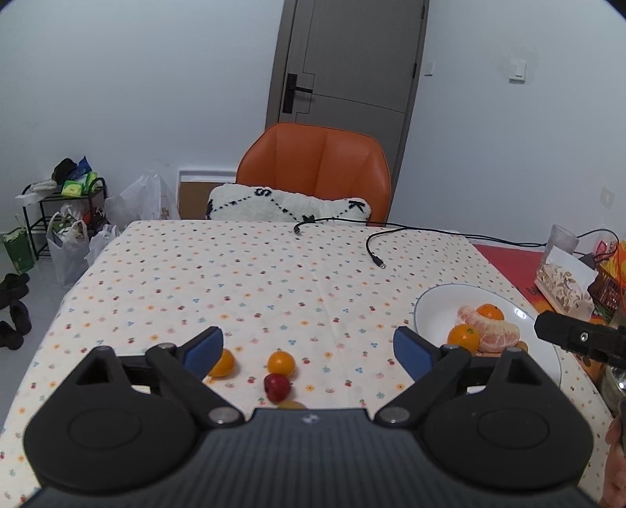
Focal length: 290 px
The orange padded chair located at <317, 168> appears at a camera distance of nine hundred eight millimetres.
Looking through the camera, the table located at <164, 281> is about three hundred thirty-nine millimetres away.
Measured in 3D, the distance from the fluffy white cushion located at <289, 205> to the table located at <164, 281> is five hundred thirty-two millimetres.
